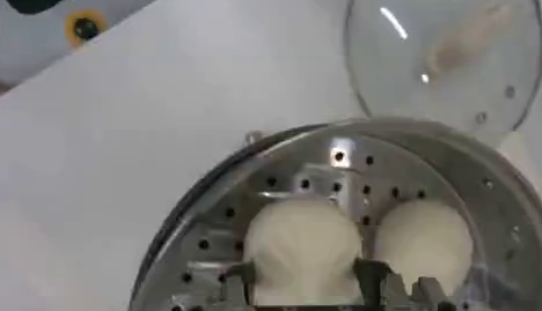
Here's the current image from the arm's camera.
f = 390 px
Question: Depth to the spot at <392, 176>, please. In inches, please.
Answer: It's about 11.2 in away.

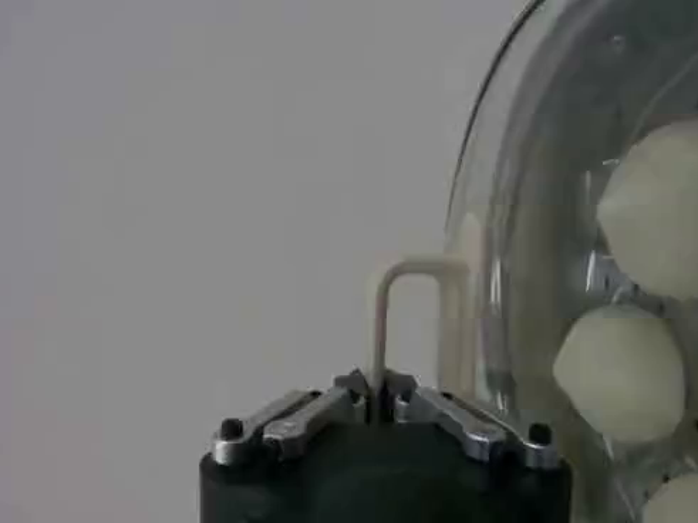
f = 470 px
Question: Depth to the spot at <13, 448>, please. In inches, please.
Answer: It's about 20.1 in away.

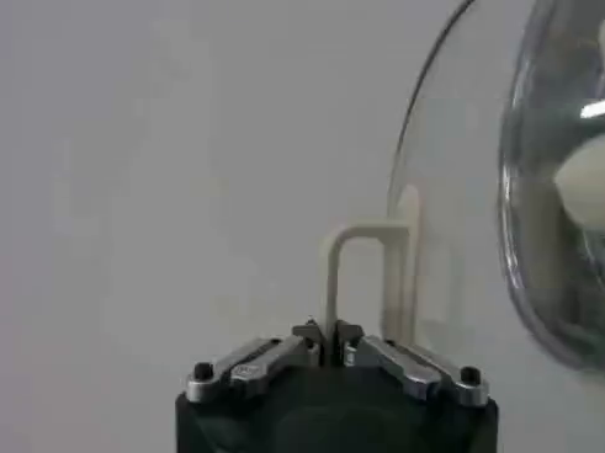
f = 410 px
Question: Depth to the spot at <345, 160>, please. In inches, please.
Answer: It's about 20.7 in away.

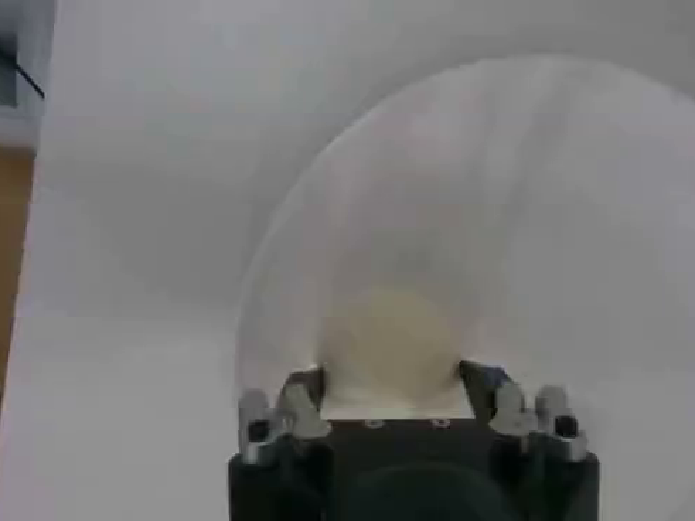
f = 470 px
Question: Depth to the spot at <104, 193>, please. In inches, please.
Answer: It's about 9.4 in away.

